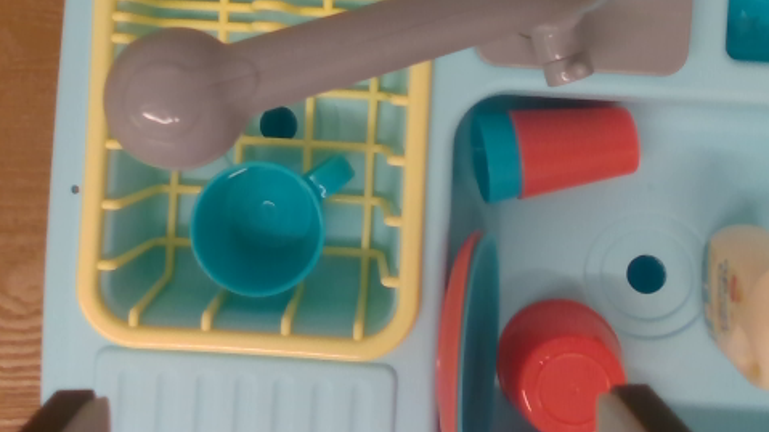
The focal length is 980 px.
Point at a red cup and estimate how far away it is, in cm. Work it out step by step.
Location: (561, 362)
Opposite edges: (529, 420), (590, 310)
Size in the image = √((590 − 529)² + (420 − 310)²) = 126 px
Real size ≈ 5.8 cm
Depth = focal length × real size / size in the image = 980 × 5.8 / 126 = 45.1 cm
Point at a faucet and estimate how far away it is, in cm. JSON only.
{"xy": [185, 89], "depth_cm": 20.9}
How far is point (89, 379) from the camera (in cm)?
40.1
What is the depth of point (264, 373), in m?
0.399
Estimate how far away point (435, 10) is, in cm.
23.5
